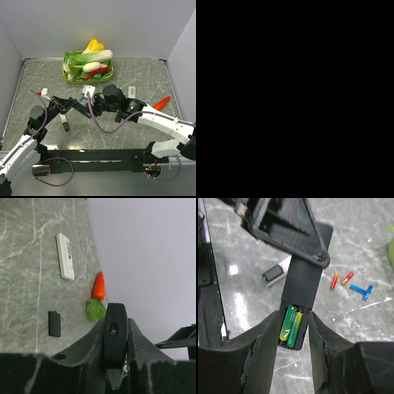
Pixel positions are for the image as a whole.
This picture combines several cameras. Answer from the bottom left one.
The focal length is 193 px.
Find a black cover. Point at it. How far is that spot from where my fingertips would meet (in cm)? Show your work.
Where the fingertips would meet: at (119, 322), depth ≈ 14.9 cm
Black cover: at (54, 324), depth ≈ 43.6 cm
Forward = object depth - fingertip depth = 43.6 - 14.9 = 28.7 cm
Right of the fingertips ≈ -15.9 cm
Down from the fingertips ≈ 3.9 cm
Distance = sqrt(forward^2 + right^2 + down^2) = sqrt(28.7^2 + (-15.9)^2 + 3.9^2) = 33.0 cm
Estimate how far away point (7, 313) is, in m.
0.33
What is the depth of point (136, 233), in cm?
82.9
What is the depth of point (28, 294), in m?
0.38
